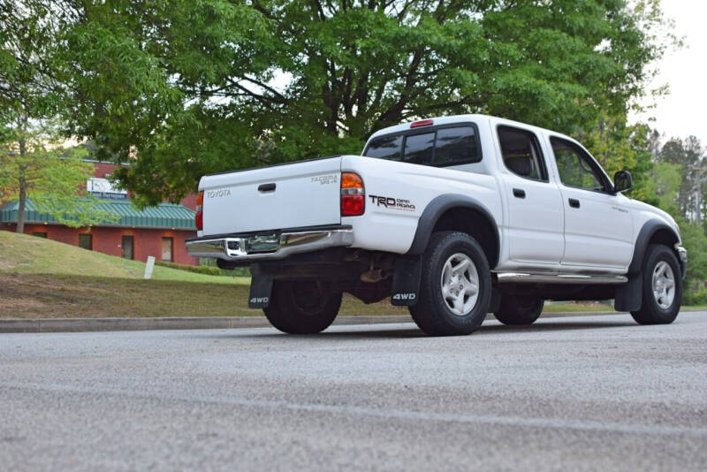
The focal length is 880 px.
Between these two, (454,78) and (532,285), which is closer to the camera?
(532,285)

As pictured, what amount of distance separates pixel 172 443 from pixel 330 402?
1124 millimetres

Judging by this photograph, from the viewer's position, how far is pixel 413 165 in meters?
8.46

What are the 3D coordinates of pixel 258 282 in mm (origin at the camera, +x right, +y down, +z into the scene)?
(-988, 483, 9109)

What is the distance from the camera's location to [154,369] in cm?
577

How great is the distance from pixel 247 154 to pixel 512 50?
5863 mm

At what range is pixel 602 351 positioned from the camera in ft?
22.4

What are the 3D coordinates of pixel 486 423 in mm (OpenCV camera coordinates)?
(557, 786, 3666)

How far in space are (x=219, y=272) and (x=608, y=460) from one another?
44355mm

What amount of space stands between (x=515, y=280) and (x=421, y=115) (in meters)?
11.4

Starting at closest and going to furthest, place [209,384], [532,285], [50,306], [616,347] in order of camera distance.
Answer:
[209,384] < [616,347] < [532,285] < [50,306]

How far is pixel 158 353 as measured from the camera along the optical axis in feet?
23.9

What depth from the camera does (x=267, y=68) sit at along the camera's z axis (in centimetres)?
1762

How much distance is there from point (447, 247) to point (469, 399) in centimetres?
427

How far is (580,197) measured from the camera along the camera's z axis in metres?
10.4

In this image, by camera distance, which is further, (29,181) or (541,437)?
(29,181)

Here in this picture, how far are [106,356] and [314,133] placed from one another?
12203 mm

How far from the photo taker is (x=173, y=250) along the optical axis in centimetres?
5672

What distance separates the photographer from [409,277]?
8320 mm

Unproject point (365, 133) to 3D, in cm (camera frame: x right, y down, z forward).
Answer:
(27, -232, 1977)

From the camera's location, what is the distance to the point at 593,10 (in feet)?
66.7

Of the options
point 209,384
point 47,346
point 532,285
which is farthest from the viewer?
point 532,285
